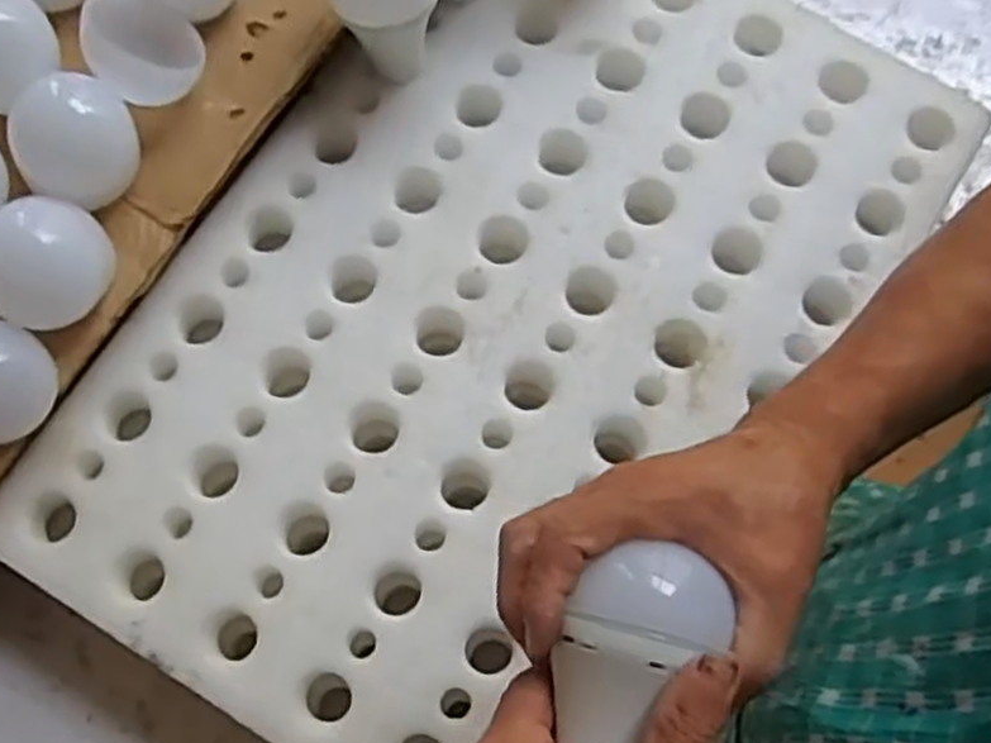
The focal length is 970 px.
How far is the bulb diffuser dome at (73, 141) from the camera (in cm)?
54.3
